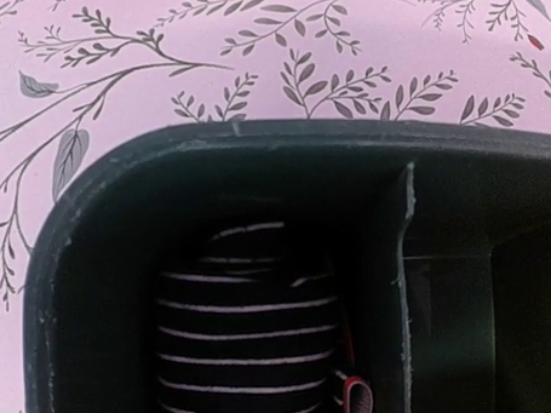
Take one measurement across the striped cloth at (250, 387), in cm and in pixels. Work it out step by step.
True size ≈ 4.1 cm
Edges: (160, 387), (325, 387)
Apparent size = 325 - 160 = 165 px
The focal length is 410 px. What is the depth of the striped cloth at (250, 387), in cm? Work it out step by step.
Distance from the camera = focal length × true size / apparent size = 410 × 4.1 / 165 = 10.2 cm
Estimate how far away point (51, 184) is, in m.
0.15
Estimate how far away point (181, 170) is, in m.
0.07
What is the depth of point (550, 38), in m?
0.16
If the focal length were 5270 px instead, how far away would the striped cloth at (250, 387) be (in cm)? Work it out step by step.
Distance from the camera = focal length × true size / apparent size = 5270 × 4.1 / 165 = 131.0 cm
